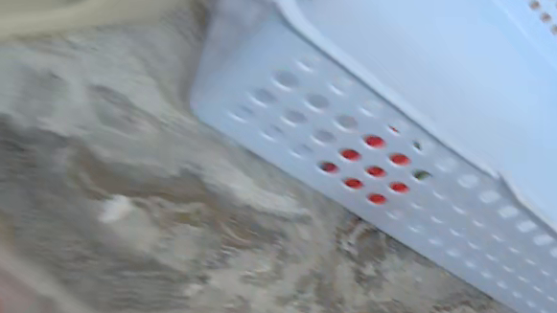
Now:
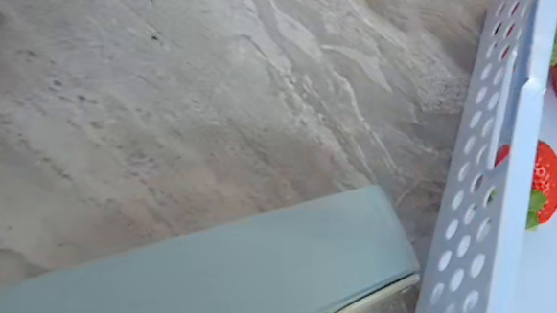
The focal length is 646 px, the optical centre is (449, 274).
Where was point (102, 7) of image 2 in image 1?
out of view
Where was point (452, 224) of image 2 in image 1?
out of view
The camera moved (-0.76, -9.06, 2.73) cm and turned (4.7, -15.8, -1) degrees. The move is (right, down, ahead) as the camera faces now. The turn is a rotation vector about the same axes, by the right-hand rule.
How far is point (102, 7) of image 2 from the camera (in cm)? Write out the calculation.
Match in image 1: out of view, so can't triangulate
Depth: about 23.8 cm
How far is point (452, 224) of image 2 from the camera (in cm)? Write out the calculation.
Match in image 1: out of view, so can't triangulate
Depth: about 27.7 cm
